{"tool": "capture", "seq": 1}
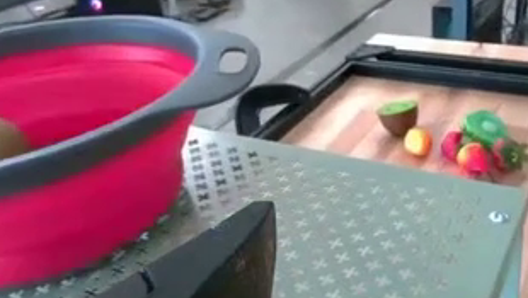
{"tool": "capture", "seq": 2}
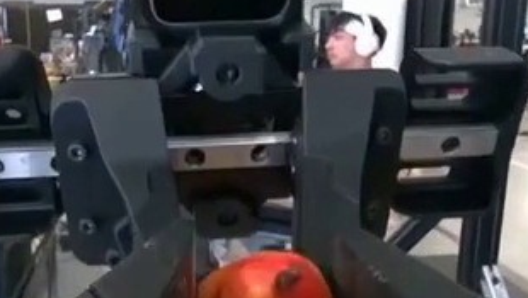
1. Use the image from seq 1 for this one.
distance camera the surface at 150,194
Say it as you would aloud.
twenty-eight centimetres
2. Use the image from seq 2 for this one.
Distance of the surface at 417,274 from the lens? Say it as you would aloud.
eight centimetres
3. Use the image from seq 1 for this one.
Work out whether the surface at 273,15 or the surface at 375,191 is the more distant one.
the surface at 273,15
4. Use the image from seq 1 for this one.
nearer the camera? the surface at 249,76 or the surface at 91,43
the surface at 249,76
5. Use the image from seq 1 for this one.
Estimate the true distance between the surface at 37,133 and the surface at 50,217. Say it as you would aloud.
fifteen centimetres
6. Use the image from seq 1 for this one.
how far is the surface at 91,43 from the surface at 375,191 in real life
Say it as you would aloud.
twenty centimetres
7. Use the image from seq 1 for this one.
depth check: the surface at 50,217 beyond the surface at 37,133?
nope
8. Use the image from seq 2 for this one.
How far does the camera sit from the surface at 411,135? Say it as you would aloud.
eighteen centimetres
